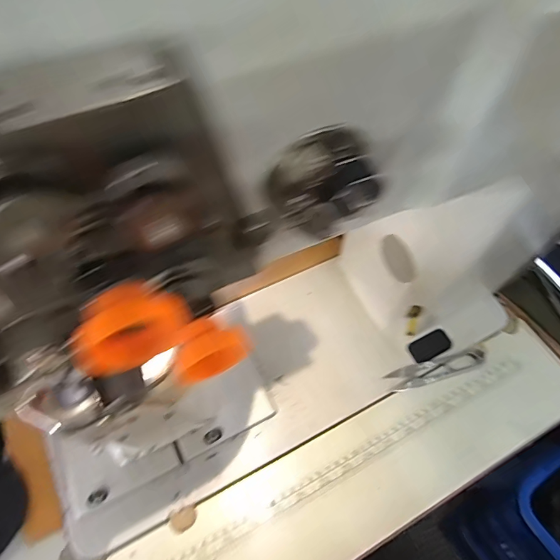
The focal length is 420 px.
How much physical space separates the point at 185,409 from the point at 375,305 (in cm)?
24.0

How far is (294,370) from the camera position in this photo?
46.6 centimetres

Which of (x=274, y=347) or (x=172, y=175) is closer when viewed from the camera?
(x=172, y=175)

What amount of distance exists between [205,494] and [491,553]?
0.591m

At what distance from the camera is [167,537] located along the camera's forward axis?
15.54 inches

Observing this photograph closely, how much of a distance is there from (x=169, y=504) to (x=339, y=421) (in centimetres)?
18.3

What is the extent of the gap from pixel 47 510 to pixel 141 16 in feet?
1.514

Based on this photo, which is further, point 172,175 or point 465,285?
point 465,285

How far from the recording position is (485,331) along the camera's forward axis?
0.479 m

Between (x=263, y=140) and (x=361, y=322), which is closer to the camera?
(x=263, y=140)

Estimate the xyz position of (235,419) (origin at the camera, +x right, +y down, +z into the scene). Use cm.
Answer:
(-4.3, 14.4, 43.3)

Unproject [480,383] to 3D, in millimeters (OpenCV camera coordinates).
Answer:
(225, 116, 443)

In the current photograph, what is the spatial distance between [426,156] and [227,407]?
34.3 cm

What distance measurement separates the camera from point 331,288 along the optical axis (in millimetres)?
508

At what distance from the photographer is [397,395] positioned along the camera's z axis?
1.466 feet

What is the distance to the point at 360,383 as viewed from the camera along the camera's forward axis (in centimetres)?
45.7

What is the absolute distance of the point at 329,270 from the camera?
51.5 cm

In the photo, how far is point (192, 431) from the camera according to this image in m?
0.422

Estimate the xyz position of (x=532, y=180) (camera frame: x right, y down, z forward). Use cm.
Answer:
(14.6, -5.7, 22.6)

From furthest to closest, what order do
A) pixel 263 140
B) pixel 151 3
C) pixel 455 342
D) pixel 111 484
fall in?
1. pixel 455 342
2. pixel 111 484
3. pixel 263 140
4. pixel 151 3

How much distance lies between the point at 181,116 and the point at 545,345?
0.507 metres

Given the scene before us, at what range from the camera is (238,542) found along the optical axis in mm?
384

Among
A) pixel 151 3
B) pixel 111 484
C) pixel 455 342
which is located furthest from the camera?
pixel 455 342
